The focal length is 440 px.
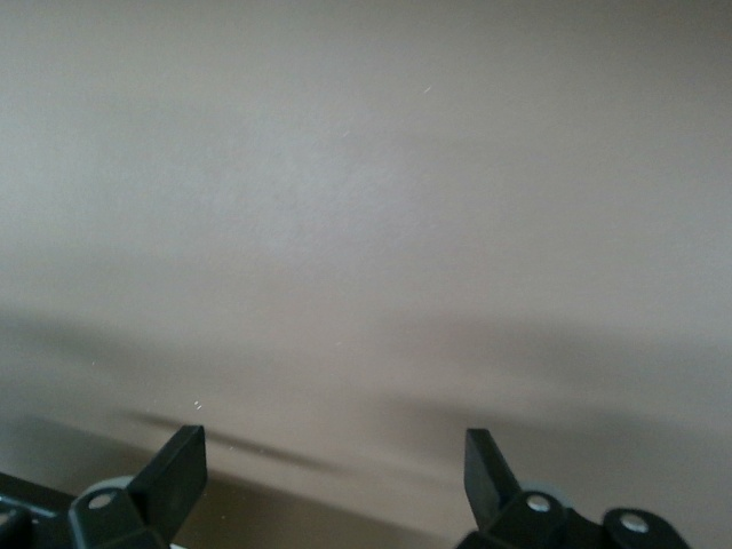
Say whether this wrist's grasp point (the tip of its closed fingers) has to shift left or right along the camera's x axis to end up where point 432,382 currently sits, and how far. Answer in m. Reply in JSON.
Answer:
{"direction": "right", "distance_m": 0.055}

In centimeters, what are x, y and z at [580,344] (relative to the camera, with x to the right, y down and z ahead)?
(13.8, 4.5, 28.8)

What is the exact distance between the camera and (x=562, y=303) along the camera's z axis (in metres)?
0.29

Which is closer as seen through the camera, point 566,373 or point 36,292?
point 566,373

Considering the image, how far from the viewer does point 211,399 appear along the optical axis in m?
0.34

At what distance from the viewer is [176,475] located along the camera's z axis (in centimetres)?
12.8

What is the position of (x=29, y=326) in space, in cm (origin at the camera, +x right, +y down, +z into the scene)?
(-28.7, 4.3, 37.1)

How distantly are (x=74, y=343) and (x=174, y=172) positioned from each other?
167mm

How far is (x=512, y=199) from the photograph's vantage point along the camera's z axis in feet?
0.96

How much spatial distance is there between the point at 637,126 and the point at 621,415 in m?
0.19

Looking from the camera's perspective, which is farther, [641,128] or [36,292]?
[36,292]

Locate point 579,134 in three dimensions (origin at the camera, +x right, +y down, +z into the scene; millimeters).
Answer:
(135, -91, 283)

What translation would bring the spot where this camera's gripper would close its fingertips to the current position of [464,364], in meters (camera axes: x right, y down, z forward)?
(0.076, 0.000, 0.139)

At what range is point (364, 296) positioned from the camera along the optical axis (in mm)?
314

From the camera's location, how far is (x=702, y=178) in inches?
10.68

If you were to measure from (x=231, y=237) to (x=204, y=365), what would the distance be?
10.1cm

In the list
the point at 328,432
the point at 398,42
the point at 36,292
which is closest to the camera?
the point at 398,42

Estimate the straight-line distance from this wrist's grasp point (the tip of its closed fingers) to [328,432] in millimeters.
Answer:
170

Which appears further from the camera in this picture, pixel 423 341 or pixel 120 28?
pixel 120 28

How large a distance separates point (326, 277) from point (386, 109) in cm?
12.4

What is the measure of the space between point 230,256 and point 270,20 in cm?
17.5

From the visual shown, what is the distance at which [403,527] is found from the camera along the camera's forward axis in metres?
0.32

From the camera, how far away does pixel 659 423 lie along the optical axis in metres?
0.28

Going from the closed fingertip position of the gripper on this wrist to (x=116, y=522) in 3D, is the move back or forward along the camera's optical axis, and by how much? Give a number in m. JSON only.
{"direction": "back", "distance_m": 0.066}

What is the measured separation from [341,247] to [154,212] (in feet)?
0.50

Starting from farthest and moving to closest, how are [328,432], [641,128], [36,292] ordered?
[36,292] → [328,432] → [641,128]

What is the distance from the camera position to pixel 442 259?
303 mm
